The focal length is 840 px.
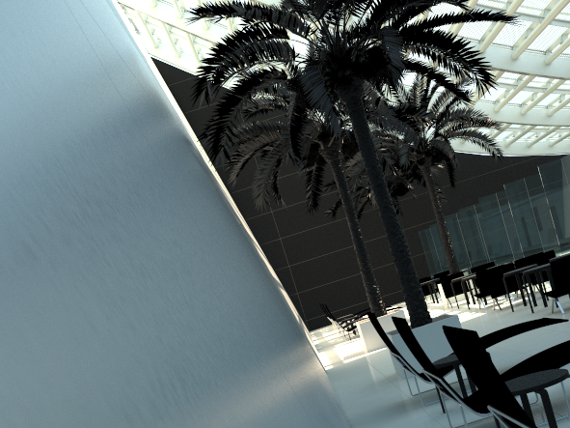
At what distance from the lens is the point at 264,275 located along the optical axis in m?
10.3

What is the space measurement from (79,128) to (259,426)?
0.61 meters

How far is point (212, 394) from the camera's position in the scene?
1.22 meters

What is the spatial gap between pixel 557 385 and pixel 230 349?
6.76 m

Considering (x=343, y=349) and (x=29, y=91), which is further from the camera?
(x=343, y=349)

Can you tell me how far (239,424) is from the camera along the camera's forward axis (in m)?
1.30

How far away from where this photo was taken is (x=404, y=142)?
87.8 ft

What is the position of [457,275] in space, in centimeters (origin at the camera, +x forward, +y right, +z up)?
(2405, 493, -173)

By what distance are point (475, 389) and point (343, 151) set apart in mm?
11702

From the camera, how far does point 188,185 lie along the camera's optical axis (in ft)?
14.1

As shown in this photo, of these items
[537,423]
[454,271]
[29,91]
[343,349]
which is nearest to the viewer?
[29,91]

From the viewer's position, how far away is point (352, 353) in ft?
61.8

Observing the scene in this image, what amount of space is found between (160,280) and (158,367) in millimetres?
443

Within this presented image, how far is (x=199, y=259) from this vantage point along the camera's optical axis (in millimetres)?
2380

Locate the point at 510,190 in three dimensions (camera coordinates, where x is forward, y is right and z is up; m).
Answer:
(20.51, 5.41, 0.55)

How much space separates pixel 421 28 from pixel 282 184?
24609 millimetres

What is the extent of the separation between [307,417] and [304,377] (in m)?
1.75

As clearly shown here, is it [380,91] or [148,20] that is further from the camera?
[148,20]

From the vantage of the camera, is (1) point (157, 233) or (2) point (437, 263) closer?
(1) point (157, 233)

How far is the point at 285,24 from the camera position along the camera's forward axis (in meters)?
12.0

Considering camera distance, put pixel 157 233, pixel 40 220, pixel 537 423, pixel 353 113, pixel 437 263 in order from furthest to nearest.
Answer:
1. pixel 437 263
2. pixel 353 113
3. pixel 537 423
4. pixel 157 233
5. pixel 40 220

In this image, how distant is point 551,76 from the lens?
24941mm

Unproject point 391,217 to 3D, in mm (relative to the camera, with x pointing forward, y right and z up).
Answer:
(12513, 1551, -60)
